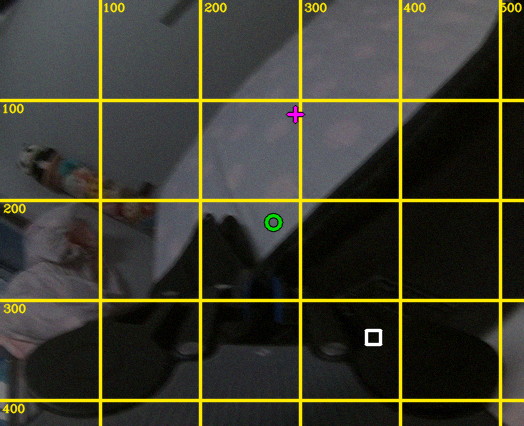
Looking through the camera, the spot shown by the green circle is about 0.39 metres away.
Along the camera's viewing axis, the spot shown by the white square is 0.06 metres out.
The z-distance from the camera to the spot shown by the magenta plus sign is 0.48 metres.
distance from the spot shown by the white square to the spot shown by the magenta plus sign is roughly 0.49 metres
